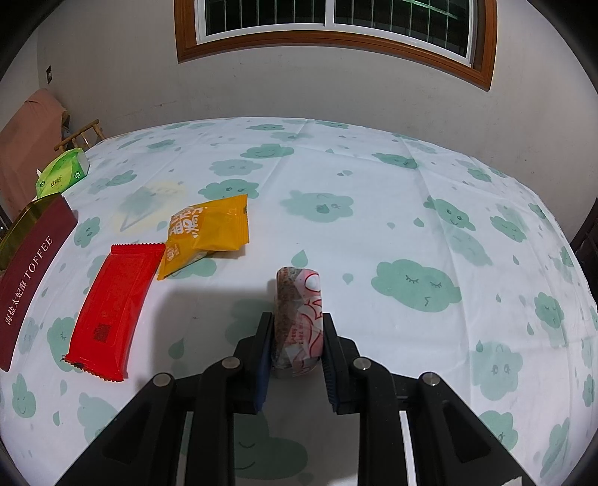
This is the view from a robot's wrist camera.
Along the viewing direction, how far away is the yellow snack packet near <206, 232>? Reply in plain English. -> The picture puts the yellow snack packet near <206, 232> at a depth of 0.148 metres.
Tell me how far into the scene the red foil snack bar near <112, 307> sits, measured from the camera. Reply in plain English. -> The distance from the camera to the red foil snack bar near <112, 307> comes out to 0.117 metres.
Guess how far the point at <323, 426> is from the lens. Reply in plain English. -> The point at <323, 426> is at a depth of 0.093 metres.
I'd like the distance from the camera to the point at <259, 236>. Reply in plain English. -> The picture puts the point at <259, 236> at a depth of 0.178 metres.
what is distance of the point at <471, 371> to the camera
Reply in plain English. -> The range from the camera to the point at <471, 371> is 0.103 metres.
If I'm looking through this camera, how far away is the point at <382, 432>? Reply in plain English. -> The depth of the point at <382, 432> is 0.043 metres.
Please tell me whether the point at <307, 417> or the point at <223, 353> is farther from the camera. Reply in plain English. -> Of the point at <307, 417> and the point at <223, 353>, the one with the larger depth is the point at <223, 353>.
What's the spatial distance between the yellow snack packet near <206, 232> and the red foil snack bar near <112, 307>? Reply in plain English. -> distance from the yellow snack packet near <206, 232> to the red foil snack bar near <112, 307> is roughly 0.087 metres
